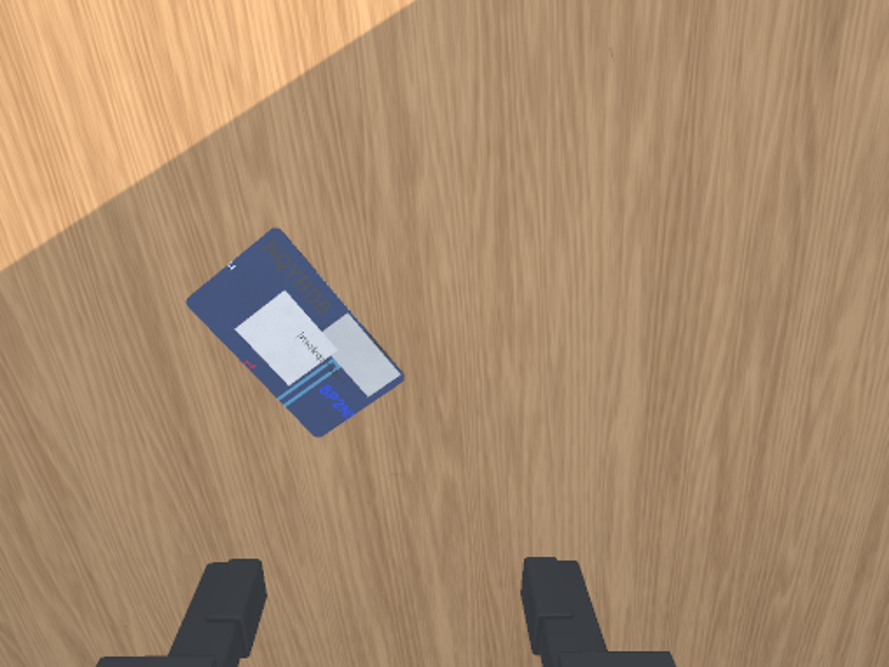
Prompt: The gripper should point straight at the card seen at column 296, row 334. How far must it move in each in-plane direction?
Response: Left: 47 mm, then up: 13 mm.

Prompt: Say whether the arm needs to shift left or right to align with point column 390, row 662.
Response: Left.

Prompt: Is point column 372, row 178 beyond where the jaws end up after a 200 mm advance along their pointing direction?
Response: No.

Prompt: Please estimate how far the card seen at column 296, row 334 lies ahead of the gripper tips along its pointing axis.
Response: 130 mm.

